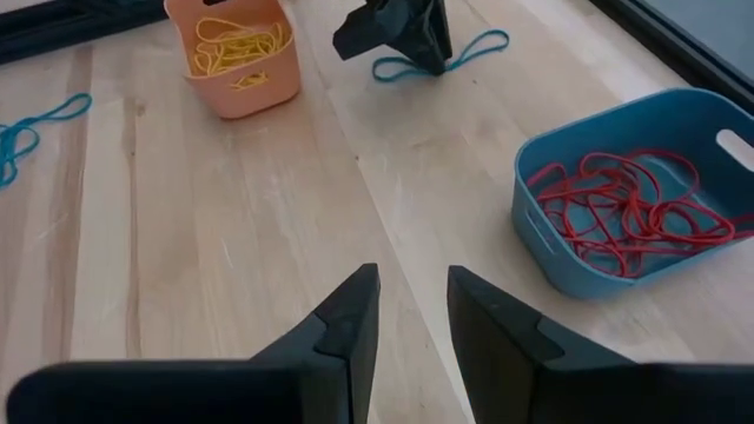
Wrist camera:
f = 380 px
(1) How far do I need to slide sideways to line up with the blue basket near (636, 212)?
Solution: 0.168 meters to the right
(2) Forward gap along the approach axis between gripper tips and the blue basket near (636, 212)?
Solution: approx. 0.151 meters
